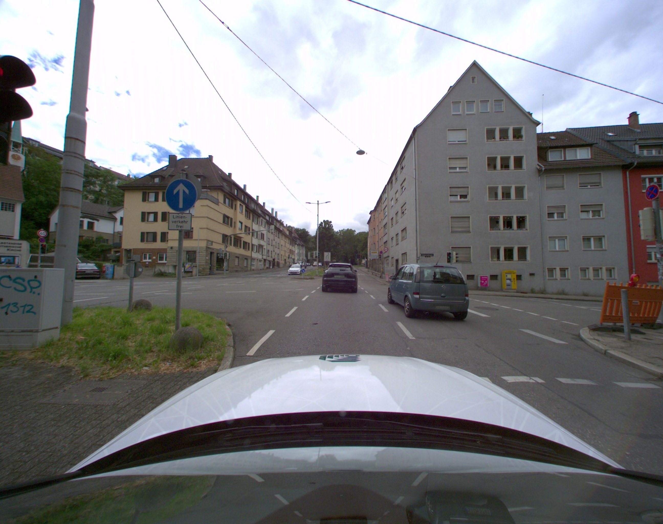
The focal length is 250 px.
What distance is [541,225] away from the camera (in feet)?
70.7

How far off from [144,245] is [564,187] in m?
50.2

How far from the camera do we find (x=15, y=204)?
35.2 meters

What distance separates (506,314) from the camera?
8.10m

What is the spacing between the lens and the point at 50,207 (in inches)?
1935

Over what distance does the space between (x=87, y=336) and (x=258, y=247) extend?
50470 mm

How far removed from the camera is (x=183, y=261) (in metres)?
29.9

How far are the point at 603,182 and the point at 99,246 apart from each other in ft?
223

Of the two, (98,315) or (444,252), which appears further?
(444,252)

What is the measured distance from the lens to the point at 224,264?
1297 inches

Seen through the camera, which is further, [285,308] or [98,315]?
[285,308]

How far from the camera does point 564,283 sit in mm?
21194

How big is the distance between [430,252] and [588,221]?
44.4 feet

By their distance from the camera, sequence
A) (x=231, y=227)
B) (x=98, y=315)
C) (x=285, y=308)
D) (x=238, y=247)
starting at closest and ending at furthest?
(x=98, y=315) < (x=285, y=308) < (x=231, y=227) < (x=238, y=247)

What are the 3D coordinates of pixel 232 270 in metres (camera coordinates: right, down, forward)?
(-17.05, 1.63, 40.92)

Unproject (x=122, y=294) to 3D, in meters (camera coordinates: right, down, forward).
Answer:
(-9.22, 1.44, 10.71)

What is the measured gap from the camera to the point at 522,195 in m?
23.3

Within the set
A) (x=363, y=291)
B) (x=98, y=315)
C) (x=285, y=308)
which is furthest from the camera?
(x=363, y=291)

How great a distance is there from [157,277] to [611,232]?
45.4 meters

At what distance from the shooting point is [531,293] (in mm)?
20741

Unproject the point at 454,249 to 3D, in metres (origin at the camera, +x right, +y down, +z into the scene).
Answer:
(10.48, -1.00, 22.01)

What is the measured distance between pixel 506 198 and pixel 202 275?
116 ft

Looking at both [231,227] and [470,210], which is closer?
[470,210]
